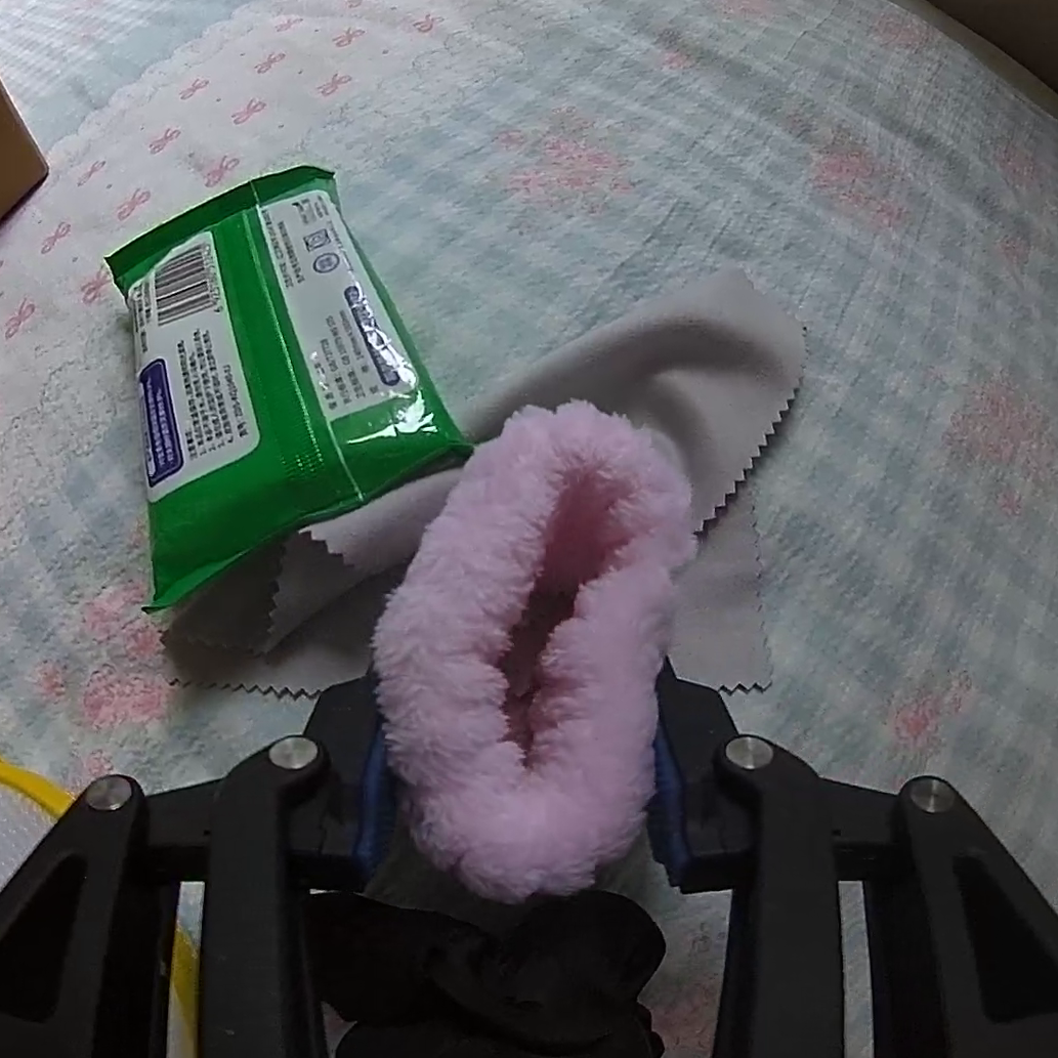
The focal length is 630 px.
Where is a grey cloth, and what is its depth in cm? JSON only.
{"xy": [704, 364], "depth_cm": 15.1}
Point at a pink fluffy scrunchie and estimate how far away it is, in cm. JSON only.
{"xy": [504, 748], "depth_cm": 8.5}
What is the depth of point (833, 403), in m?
0.153
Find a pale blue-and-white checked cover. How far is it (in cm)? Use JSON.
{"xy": [566, 100], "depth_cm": 20.3}
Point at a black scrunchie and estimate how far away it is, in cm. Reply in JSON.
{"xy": [459, 1015], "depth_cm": 6.8}
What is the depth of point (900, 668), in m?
0.125
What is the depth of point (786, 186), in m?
0.187
